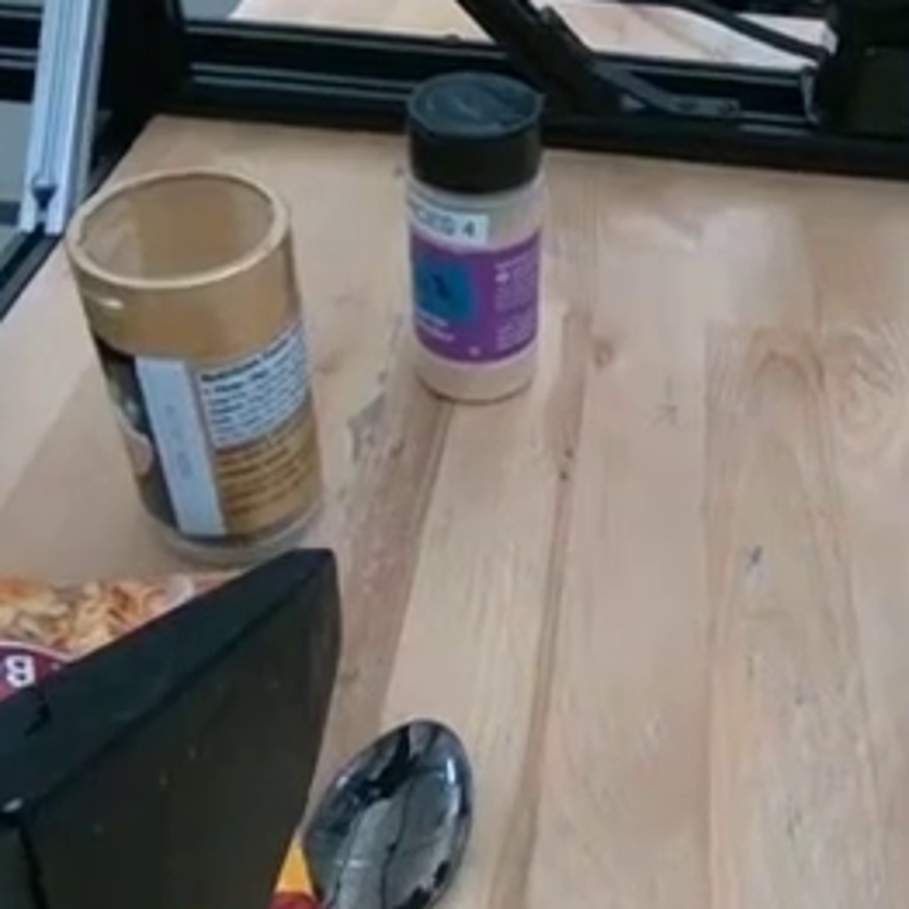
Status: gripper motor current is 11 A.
Operator: I need the actual distance from the spice bottle seen at column 477, row 237 to the gold can seen at column 192, row 362, not the on-screen one. Give it in cm.
Robot: 10.9 cm
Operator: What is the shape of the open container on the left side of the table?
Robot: The open container is cylindrical.
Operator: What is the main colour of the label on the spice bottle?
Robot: The label on the spice bottle is mainly purple.
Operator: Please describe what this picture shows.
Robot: The picture shows a wooden tabletop holding an open container, a spice bottle with a dark lid, a spoon and a partly visible food package, with a black gripper part in the lower left corner.
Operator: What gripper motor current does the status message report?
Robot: The reported gripper motor current is 11 A.
Operator: What depth does the camera see the gold can seen at column 192, row 362 at (cm)?
Robot: 29.7 cm
